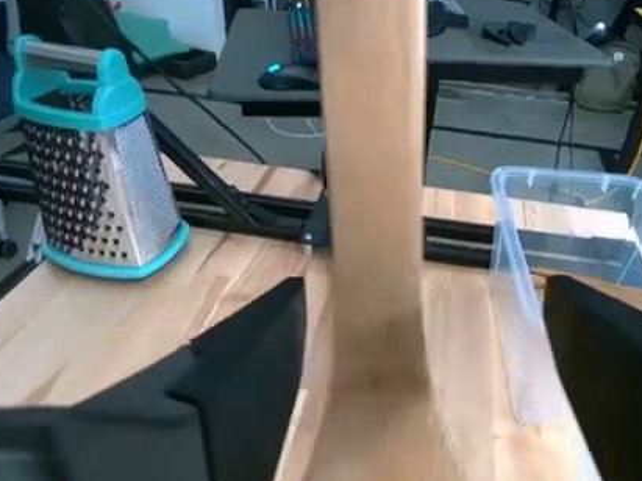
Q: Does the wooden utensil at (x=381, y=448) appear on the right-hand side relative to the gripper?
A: No.
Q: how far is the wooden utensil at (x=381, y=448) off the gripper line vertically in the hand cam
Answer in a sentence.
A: For the arm to point straight at the wooden utensil at (x=381, y=448), its up/down shift in the gripper's own frame is 3.6 centimeters down.
